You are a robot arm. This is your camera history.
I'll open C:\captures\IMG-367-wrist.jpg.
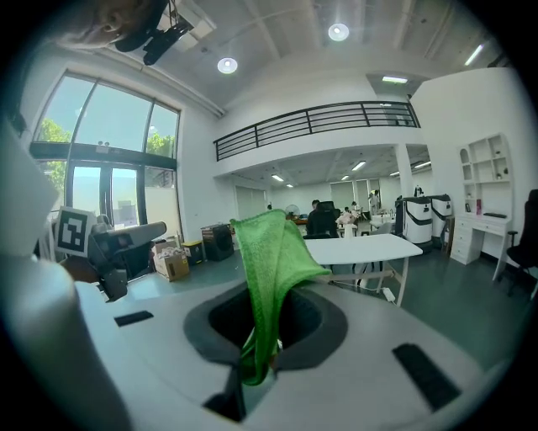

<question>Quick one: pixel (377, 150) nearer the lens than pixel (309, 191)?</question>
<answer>Yes.</answer>
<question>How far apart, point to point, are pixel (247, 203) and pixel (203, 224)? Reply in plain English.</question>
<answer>Estimated: 2.46 m.</answer>
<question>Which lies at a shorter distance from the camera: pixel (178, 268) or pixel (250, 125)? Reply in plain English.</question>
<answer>Going with pixel (178, 268).</answer>
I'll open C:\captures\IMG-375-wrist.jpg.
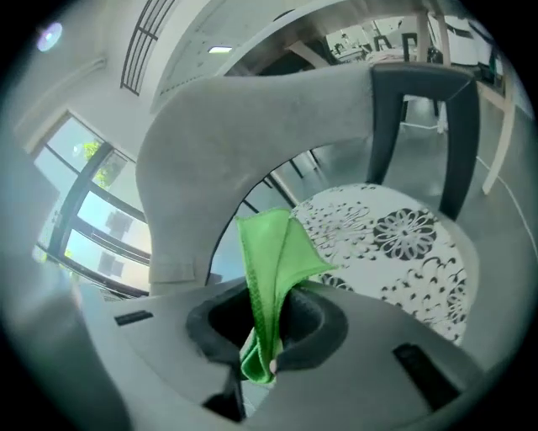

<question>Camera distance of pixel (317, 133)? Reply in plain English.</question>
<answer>It's 0.18 m away.</answer>
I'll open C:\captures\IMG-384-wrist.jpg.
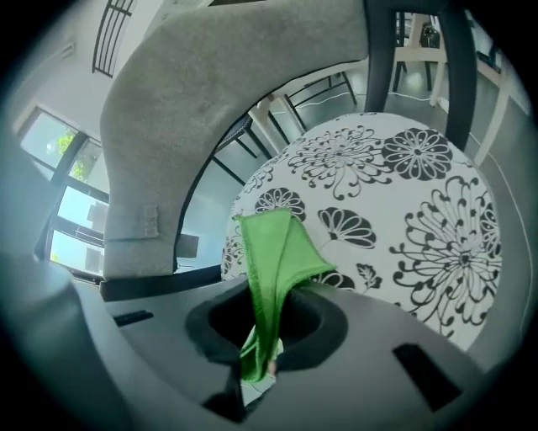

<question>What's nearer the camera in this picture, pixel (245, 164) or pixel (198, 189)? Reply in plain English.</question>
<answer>Pixel (245, 164) is the nearer one.</answer>
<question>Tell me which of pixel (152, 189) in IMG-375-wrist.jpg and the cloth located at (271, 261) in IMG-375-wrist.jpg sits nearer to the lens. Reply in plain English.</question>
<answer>Should be the cloth located at (271, 261) in IMG-375-wrist.jpg.</answer>
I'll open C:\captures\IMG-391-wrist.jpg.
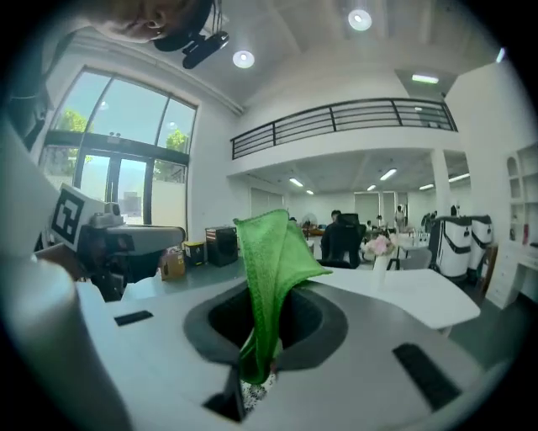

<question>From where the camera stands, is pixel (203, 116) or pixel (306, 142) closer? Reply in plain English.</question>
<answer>It's pixel (306, 142).</answer>
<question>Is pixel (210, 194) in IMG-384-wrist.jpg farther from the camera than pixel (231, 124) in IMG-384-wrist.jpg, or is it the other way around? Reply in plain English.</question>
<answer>Probably pixel (210, 194) in IMG-384-wrist.jpg.</answer>
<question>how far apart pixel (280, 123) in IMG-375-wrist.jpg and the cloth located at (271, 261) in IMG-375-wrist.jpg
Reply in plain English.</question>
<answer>Approximately 0.21 m.</answer>
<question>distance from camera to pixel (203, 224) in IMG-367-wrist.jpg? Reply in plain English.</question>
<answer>3.41 m, roughly.</answer>
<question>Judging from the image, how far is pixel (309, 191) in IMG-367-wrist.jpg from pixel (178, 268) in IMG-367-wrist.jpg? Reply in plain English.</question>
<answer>6.45 m or so.</answer>
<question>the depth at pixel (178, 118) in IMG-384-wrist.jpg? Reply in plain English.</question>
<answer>Roughly 0.16 m.</answer>
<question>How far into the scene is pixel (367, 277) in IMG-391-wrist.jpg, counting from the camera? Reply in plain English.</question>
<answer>0.68 m.</answer>
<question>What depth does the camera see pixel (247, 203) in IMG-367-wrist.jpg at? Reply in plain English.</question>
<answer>Estimated at 5.55 m.</answer>
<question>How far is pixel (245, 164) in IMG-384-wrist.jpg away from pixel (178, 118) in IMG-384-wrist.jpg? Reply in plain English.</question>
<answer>It comes to 1.01 m.</answer>
